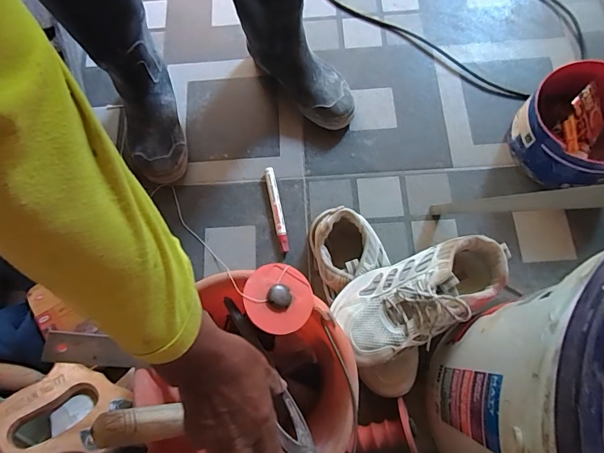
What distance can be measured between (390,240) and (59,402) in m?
0.503

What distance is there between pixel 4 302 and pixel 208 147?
40.0cm

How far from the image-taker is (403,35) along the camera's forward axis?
75.6cm

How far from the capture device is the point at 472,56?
29.41 inches

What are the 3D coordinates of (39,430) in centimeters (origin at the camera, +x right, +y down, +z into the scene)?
(-33.6, 26.1, 50.3)

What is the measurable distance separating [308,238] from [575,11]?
0.696 m

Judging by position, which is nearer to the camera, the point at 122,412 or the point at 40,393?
the point at 122,412

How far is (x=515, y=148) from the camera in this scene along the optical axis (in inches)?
25.76

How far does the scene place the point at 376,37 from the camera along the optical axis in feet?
2.496

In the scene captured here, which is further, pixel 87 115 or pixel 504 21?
pixel 504 21

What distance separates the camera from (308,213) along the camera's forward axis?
0.656m

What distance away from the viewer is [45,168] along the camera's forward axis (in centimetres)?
18.2

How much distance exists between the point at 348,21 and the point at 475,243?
0.512 meters

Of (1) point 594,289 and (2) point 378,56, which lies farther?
(2) point 378,56

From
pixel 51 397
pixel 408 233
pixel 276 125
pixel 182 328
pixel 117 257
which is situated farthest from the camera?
pixel 276 125

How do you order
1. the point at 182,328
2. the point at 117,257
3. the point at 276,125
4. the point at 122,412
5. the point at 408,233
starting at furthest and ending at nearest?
the point at 276,125 > the point at 408,233 > the point at 122,412 > the point at 182,328 > the point at 117,257

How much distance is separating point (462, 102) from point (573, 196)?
0.443 meters

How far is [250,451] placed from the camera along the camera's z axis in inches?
13.37

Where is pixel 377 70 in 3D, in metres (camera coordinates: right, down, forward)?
(0.141, -0.291, 0.734)

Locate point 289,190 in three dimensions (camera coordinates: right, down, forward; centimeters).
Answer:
(-2.1, -6.1, 66.9)

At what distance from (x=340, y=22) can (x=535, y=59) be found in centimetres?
37.3

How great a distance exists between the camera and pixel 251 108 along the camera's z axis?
0.730 metres

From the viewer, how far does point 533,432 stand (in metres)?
0.239
